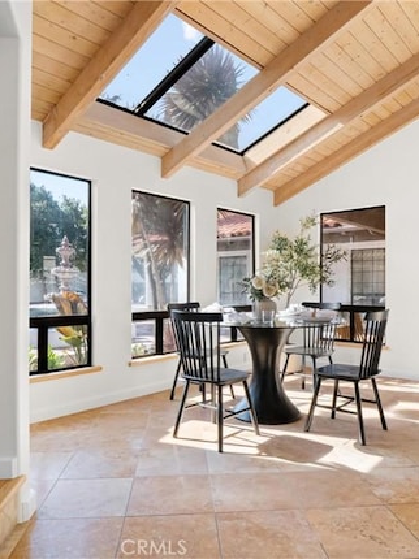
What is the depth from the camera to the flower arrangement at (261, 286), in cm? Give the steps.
Opposite edges: (242, 285), (279, 285)
Real span across the view: about 30.0 cm
Span in pixels = 279 - 242 = 37 px
Focal length: about 470 px
Depth = focal length * real span / span in pixels = 470 * 30.0 / 37 = 381.1 cm
